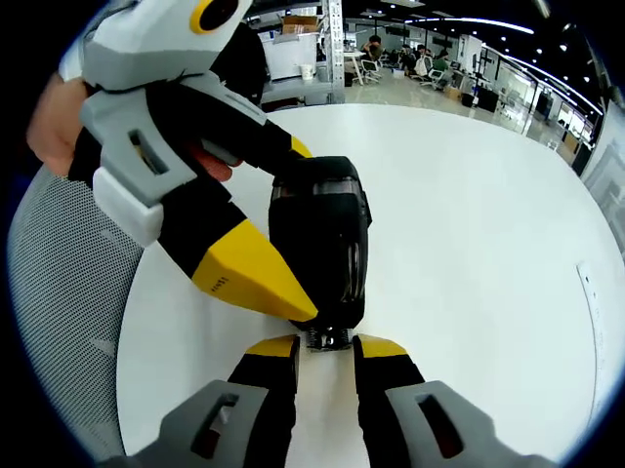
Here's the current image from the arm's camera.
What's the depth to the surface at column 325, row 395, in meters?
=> 0.099 m
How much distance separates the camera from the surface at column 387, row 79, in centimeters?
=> 351.0 cm
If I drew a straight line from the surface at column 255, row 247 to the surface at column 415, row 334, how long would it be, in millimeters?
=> 115 mm
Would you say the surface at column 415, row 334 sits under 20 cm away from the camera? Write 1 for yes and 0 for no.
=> 1
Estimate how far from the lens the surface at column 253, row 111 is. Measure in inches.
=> 4.5 in
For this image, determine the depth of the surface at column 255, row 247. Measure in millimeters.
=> 65 mm
